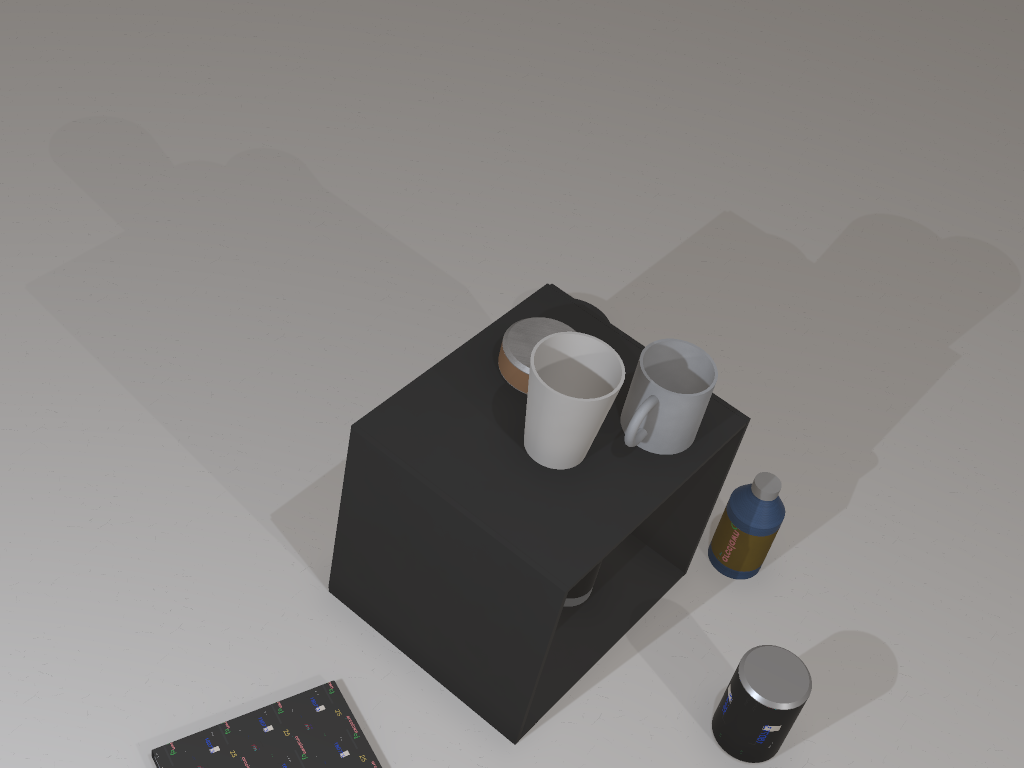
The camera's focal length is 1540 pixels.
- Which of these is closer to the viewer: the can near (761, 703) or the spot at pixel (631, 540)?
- the can near (761, 703)
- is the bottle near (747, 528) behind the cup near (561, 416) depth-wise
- yes
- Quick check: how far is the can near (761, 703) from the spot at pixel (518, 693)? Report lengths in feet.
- 0.8 ft
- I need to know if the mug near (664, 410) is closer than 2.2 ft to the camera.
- no
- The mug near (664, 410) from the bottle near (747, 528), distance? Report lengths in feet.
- 0.9 ft
